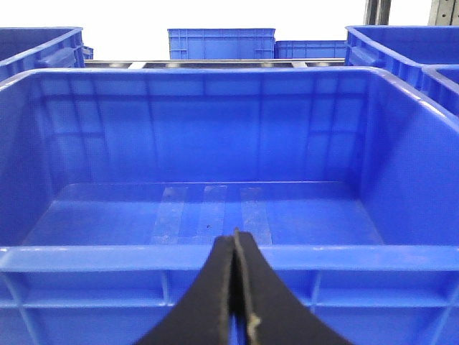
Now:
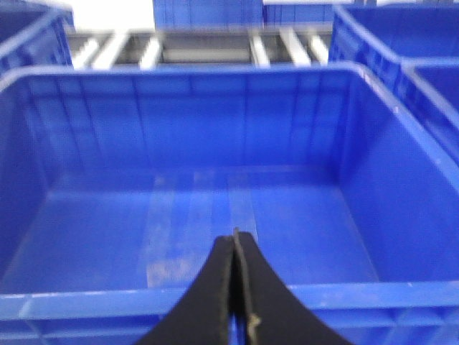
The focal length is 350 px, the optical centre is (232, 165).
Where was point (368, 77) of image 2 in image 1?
[388, 76]
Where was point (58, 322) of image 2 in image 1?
[41, 287]
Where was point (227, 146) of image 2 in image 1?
[240, 154]
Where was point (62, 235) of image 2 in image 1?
[62, 239]
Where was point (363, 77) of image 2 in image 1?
[383, 76]
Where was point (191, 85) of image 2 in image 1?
[204, 87]
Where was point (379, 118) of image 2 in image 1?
[404, 114]
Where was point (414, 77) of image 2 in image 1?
[436, 76]
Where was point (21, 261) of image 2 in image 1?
hidden
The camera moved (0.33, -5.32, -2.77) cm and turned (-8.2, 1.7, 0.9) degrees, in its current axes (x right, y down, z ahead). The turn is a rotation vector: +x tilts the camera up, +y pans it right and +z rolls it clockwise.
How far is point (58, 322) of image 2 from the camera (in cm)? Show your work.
Same point in image 1: (41, 287)
Lens distortion: small
With the camera's turn undone = (41, 287) rotated by (8.2, -1.7, -0.9) degrees = (37, 238)
Disparity in y = 238 - 322 = -84 px
Pixels from centre = 238 - 165 = 73 px
Depth = (focal length × move down - pixels from centre × move ahead) / disparity = (350 × (-5.32) - 73 × (-2.77)) / (-84) = (-1862 - (-202.21)) / (-84) = -1659.79 / (-84) = 19.8 cm
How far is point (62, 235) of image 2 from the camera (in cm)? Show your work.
Same point in image 1: (62, 239)
Lens distortion: small
With the camera's turn undone = (62, 239) rotated by (8.2, -1.7, -0.9) degrees = (53, 191)
Disparity in y = 191 - 235 = -44 px
Pixels from centre = 191 - 165 = 26 px
Depth = (focal length × move down - pixels from centre × move ahead) / disparity = (350 × (-5.32) - 26 × (-2.77)) / (-44) = (-1862 - (-72.02)) / (-44) = -1789.98 / (-44) = 40.7 cm
